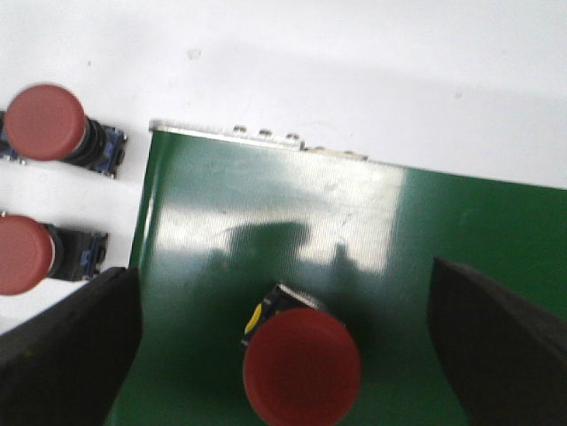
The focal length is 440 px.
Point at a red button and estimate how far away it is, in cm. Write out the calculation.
Position in the image: (302, 366)
Opposite edges: (244, 355), (359, 355)
Apparent span = 359 - 244 = 115 px
Actual span ≈ 3.9 cm
Distance from the camera = focal length × actual span / apparent span = 440 × 3.9 / 115 = 14.9 cm
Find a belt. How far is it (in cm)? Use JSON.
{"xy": [355, 231], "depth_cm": 21.9}
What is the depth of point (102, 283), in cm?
10.0
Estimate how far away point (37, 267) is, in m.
0.209
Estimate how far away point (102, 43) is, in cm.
29.5
